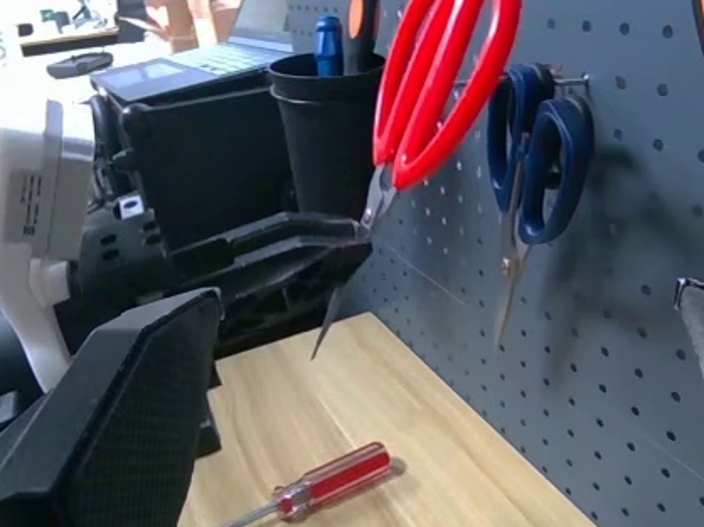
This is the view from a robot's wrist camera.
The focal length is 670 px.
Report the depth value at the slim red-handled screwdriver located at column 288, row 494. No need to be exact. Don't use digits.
Seventeen inches
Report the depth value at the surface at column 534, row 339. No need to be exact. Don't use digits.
Sixteen inches
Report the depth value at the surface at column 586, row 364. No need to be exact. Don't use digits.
Fourteen inches
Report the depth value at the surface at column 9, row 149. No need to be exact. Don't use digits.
Seven inches
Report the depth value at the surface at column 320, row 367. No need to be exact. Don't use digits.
Twenty-four inches
